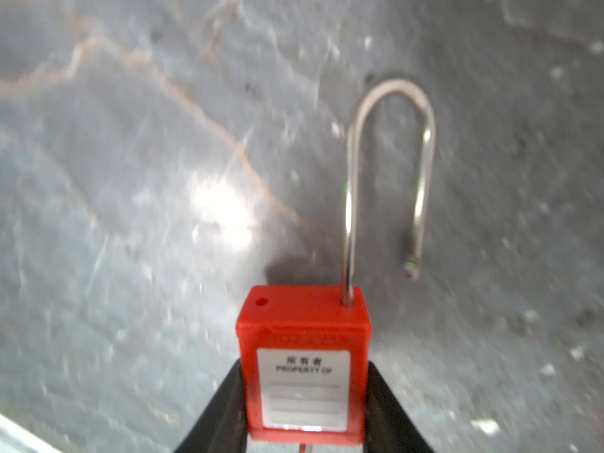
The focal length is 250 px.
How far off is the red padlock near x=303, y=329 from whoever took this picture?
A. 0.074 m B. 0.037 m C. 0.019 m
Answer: A
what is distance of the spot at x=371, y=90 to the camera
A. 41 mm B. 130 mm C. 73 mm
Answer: C
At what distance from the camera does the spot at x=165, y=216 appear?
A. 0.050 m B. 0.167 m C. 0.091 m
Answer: C
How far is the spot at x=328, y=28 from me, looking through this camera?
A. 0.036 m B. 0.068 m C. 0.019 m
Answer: B
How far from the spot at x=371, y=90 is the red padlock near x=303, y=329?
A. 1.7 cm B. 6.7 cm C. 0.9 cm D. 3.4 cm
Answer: B
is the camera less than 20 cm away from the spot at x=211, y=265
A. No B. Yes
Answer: B
